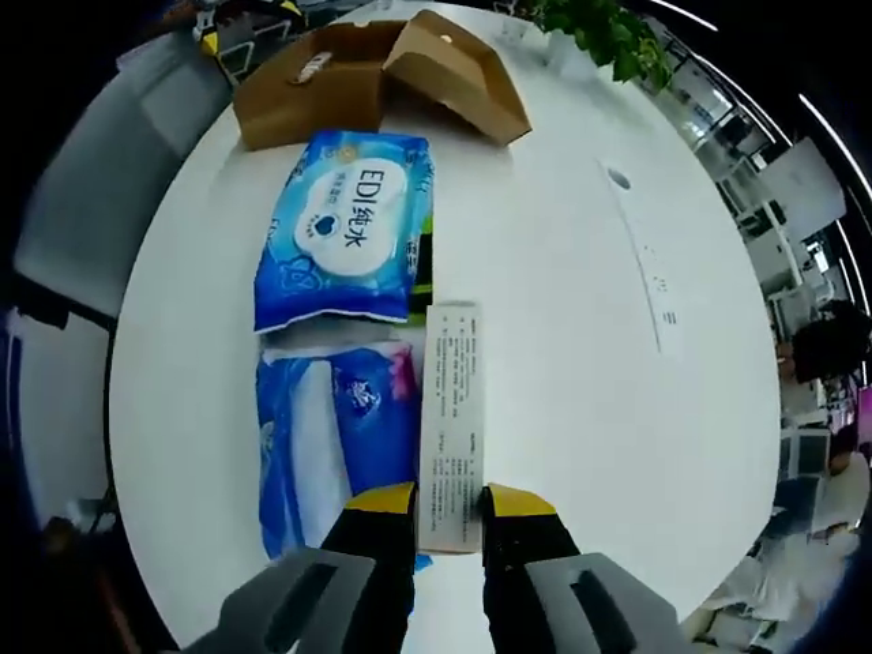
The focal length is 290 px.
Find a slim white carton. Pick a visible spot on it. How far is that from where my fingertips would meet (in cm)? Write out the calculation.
Where the fingertips would meet: pixel (473, 467), depth ≈ 12.8 cm
Slim white carton: pixel (453, 409), depth ≈ 12.8 cm
Ahead = object depth - fingertip depth = 12.8 - 12.8 = 0.0 cm
Right of the fingertips ≈ -1.0 cm
Down from the fingertips ≈ -2.9 cm
Total distance = sqrt(ahead^2 + right^2 + down^2) = sqrt(0.0^2 + (-1.0)^2 + (-2.9)^2) = 3.1 cm
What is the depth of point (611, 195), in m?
0.29
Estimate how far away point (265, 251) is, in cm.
15.7
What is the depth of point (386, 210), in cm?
17.8
